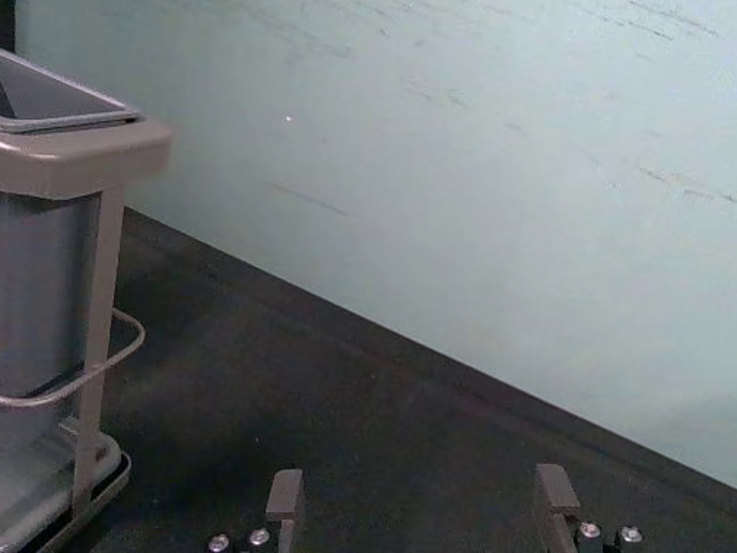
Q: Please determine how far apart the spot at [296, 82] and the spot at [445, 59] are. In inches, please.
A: 7.3 in
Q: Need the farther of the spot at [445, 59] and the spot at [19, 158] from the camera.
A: The spot at [445, 59]
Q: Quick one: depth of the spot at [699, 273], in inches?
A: 24.4 in
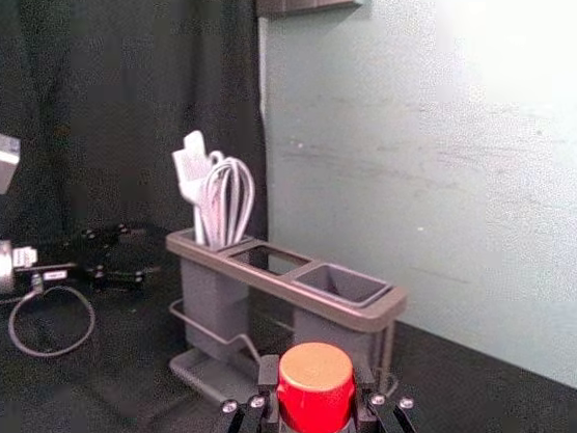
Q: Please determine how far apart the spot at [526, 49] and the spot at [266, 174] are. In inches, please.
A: 24.3 in
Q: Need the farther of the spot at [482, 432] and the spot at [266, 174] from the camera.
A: The spot at [266, 174]
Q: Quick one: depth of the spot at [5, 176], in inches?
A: 14.2 in
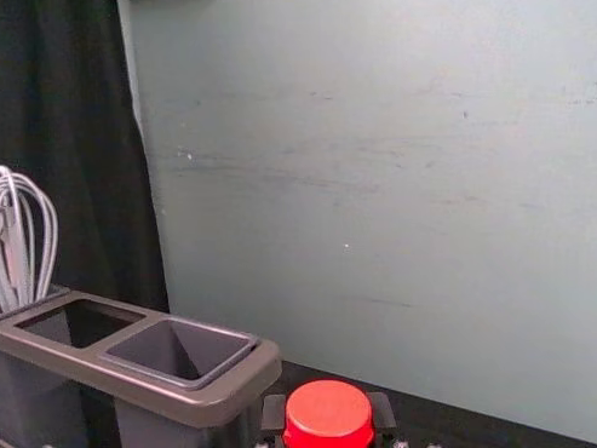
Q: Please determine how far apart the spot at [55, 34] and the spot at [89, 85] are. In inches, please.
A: 3.7 in
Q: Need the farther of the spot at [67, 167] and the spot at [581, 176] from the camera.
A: The spot at [67, 167]
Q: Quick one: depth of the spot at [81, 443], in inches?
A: 13.1 in
